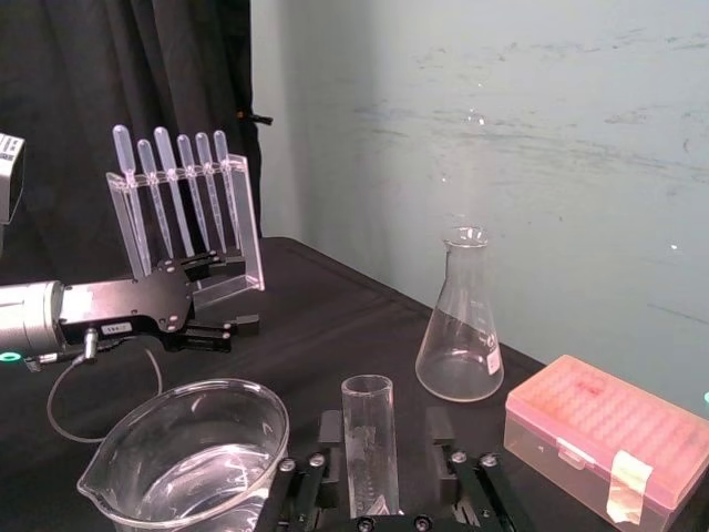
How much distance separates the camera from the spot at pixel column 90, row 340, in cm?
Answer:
32.8 cm.
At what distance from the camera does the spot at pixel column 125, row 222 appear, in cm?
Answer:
51.1 cm.
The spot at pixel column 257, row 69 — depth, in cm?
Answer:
131.9 cm.
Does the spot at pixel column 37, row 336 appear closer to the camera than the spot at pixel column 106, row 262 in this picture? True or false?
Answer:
True.
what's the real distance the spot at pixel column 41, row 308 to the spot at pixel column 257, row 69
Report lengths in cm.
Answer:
119.0 cm.
